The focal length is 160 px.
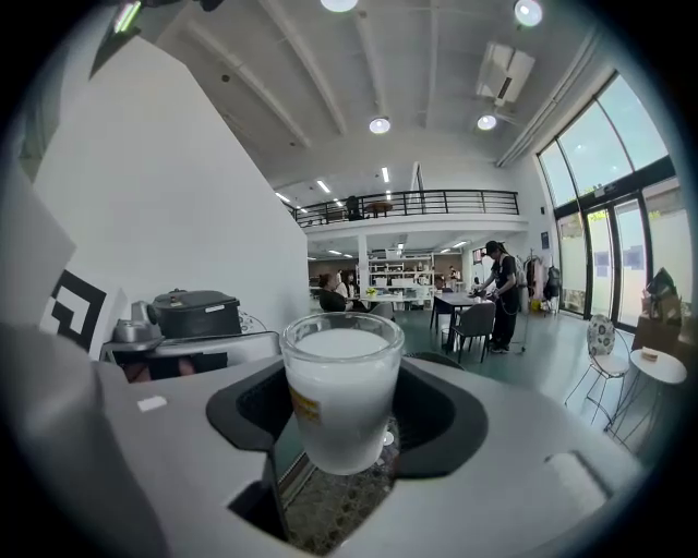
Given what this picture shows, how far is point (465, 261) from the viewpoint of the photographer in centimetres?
584.0

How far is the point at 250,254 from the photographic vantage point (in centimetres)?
186.3

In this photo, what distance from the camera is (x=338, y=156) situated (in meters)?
4.741

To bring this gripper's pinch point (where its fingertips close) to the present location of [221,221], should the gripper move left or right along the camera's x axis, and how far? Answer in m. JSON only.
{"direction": "left", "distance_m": 1.316}

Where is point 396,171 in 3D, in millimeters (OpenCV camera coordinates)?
(1834, -3941, 5309)

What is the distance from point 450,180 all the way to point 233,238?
5.785 metres

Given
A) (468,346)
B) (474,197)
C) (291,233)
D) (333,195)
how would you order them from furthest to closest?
(333,195)
(474,197)
(291,233)
(468,346)

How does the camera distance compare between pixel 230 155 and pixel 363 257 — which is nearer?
pixel 230 155

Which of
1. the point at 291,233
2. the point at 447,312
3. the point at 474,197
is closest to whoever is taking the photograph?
the point at 447,312

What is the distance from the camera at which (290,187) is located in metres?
6.091

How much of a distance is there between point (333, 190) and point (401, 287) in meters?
5.110

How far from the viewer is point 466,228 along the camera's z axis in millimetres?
3804

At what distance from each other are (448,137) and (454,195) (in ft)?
6.445

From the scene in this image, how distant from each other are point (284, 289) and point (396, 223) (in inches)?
133.48

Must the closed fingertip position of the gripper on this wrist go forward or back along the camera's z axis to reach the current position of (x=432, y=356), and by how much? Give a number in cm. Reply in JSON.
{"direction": "forward", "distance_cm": 76.5}

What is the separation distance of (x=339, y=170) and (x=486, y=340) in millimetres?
6006

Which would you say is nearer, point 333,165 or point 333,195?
point 333,165

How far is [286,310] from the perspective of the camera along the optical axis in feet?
8.443

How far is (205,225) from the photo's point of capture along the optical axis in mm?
1260

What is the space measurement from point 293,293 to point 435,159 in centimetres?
573.1

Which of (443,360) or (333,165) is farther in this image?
(333,165)

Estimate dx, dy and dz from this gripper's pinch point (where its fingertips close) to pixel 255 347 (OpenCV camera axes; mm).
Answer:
(-66, 3, 11)

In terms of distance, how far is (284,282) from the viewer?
2.573 metres

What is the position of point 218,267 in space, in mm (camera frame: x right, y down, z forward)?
(-1303, -109, 1425)

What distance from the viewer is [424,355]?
0.879m

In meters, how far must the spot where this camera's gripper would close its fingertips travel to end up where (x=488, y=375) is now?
2.161

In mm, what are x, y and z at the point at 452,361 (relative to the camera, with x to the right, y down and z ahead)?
(629, 497, 823)
